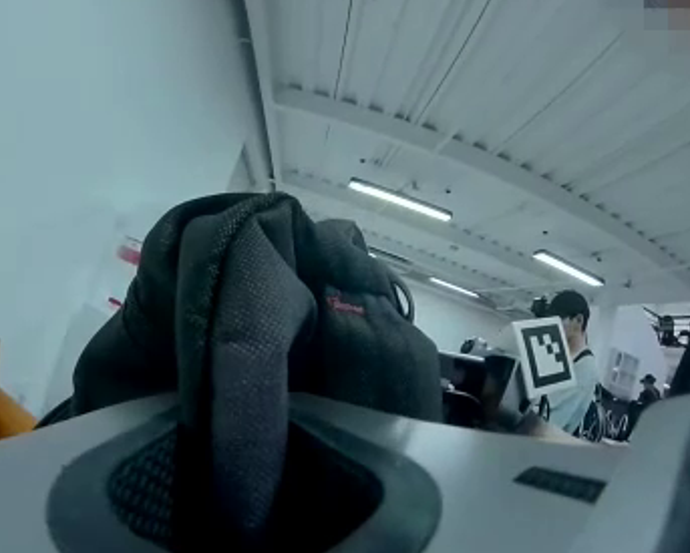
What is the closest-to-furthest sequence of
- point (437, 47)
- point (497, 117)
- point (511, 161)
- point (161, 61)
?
1. point (161, 61)
2. point (437, 47)
3. point (497, 117)
4. point (511, 161)

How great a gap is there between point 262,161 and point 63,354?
2.878 m

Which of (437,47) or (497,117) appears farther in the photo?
(497,117)

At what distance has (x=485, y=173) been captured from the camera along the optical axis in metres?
2.515

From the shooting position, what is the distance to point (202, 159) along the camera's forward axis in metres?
1.716

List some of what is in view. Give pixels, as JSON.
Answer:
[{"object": "black mesh shoulder strap", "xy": [248, 348]}]

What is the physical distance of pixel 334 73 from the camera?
1996mm

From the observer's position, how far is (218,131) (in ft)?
5.911

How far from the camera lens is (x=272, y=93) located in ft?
6.832

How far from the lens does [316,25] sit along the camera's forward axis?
5.133 feet

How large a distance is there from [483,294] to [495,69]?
3990 mm

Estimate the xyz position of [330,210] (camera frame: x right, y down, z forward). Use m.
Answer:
(-0.175, -0.935, 4.311)

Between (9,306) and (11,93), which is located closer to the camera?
(11,93)

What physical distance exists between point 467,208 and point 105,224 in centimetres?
363.5

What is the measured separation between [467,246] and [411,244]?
86.2 cm

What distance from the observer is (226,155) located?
2121 millimetres

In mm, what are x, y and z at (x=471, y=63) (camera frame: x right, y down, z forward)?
(866, -1251, 1670)

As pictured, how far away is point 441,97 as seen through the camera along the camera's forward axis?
2037 millimetres
